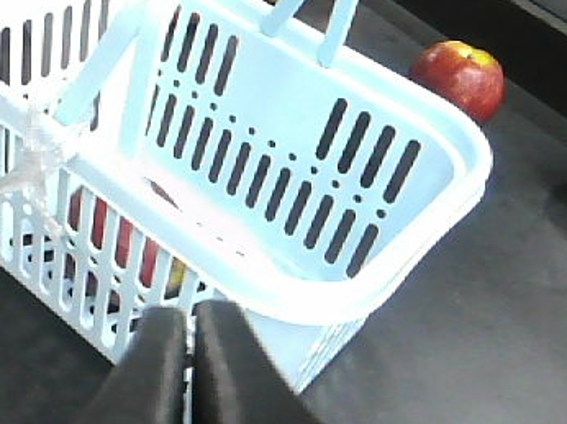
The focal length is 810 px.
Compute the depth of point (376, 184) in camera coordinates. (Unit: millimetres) 493
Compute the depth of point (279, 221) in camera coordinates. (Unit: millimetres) 542
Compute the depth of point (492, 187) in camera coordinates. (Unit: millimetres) 694
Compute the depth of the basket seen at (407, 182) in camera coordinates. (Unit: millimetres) 478
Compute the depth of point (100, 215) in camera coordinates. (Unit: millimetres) 418
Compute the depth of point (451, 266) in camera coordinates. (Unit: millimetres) 603
